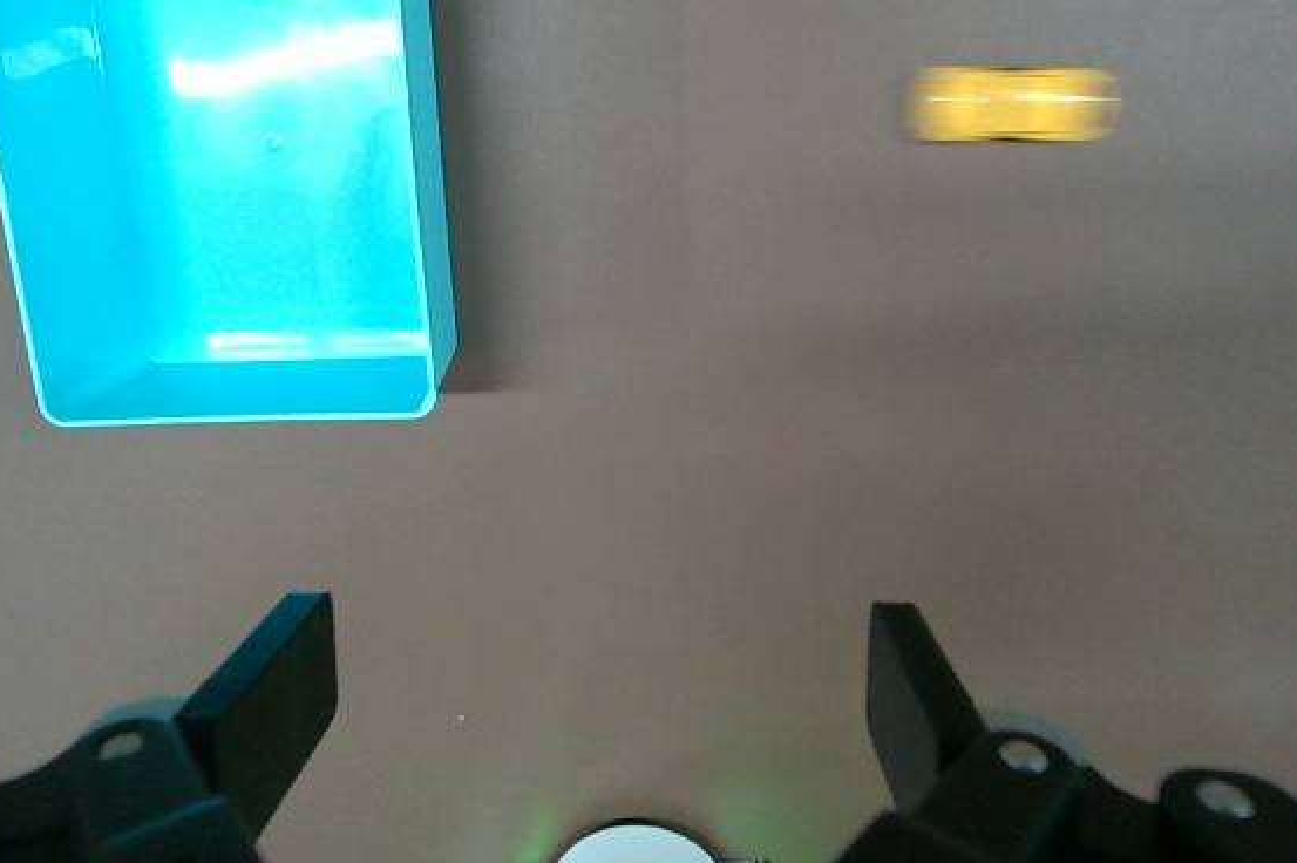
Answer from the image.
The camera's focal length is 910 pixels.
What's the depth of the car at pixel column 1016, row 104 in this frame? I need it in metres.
0.592 m
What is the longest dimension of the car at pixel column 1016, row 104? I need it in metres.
0.140 m
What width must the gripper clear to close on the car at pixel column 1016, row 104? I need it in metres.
0.047 m
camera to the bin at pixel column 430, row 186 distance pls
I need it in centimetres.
56.5 cm
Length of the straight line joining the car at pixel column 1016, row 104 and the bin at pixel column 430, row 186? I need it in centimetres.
38.1 cm
